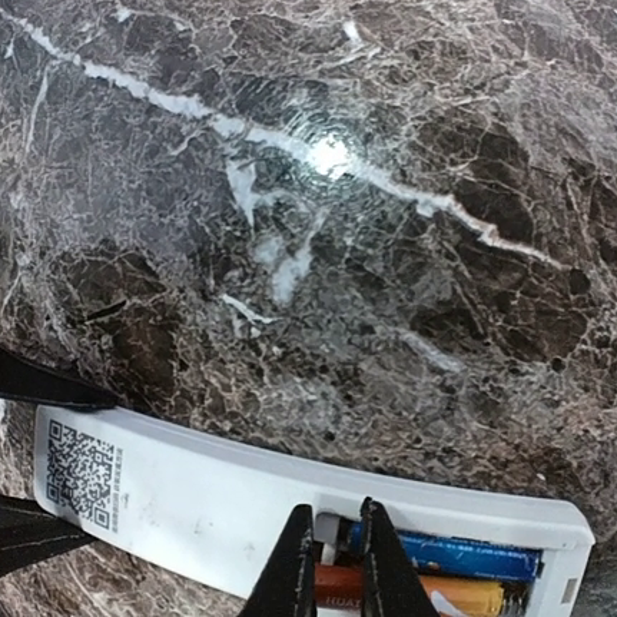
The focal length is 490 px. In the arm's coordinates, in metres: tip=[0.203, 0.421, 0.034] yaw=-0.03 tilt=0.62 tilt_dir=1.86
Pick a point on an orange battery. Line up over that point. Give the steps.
Orange battery: pixel (338, 584)
Spot straight below the gripper: (341, 517)
Error right in the image ≈ 0.000 m
Error up in the image ≈ -0.014 m
Image right, in the arm's axes = (cos(yaw), sin(yaw)) = (cos(-0.03), sin(-0.03)) = (1.000, -0.030)
Image up, in the arm's axes = (-sin(yaw), cos(yaw)) = (0.030, 1.000)
Move = error right × image right + error up × image up = 0.000 × (1.000, -0.030) + (-0.014) × (0.030, 1.000) = (0.000, -0.014) m
Target = tip + move = (0.203, 0.421) + (0.000, -0.014) = (0.203, 0.407) m
Distance to move = √(0.000² + (-0.014)²) = 0.014 m
Lined up before moving (within 0.02 m)? 0.014 < 0.02, so yes
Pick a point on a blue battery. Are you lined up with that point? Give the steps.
Blue battery: pixel (433, 553)
Spot straight below the gripper: (341, 517)
Error right in the image ≈ 0.020 m
Error up in the image ≈ -0.008 m
Image right, in the arm's axes = (cos(yaw), sin(yaw)) = (cos(-0.03), sin(-0.03)) = (1.000, -0.030)
Image up, in the arm's axes = (-sin(yaw), cos(yaw)) = (0.030, 1.000)
Move = error right × image right + error up × image up = 0.020 × (1.000, -0.030) + (-0.008) × (0.030, 1.000) = (0.020, -0.009) m
Target = tip + move = (0.203, 0.421) + (0.020, -0.009) = (0.223, 0.412) m
Distance to move = √(0.020² + (-0.009)²) = 0.022 m
Lined up (within 0.02 m)? 0.022 ≥ 0.02, so no
